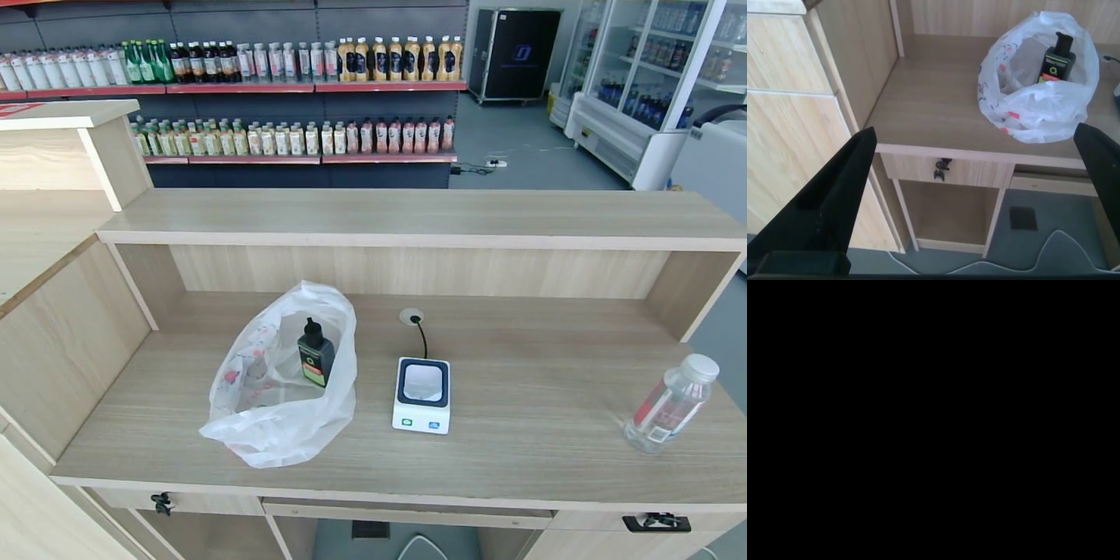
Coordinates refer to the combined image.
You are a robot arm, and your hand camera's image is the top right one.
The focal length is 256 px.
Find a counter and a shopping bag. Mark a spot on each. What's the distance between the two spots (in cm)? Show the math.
Counter: pixel (935, 116), depth ~ 55.4 cm
Shopping bag: pixel (1036, 85), depth ~ 40.6 cm
Offset across the image ~ 17.3 cm
Depth offset = 55.4 - 40.6 = 14.8 cm
Distance = sqrt(offset across the image**2 + depth offset**2) = sqrt(17.3**2 + 14.8**2) = 22.8 cm
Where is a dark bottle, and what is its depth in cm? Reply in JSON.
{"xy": [1055, 60], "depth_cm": 54.8}
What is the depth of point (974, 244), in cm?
93.9
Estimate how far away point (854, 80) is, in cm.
47.2
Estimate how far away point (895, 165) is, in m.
0.567
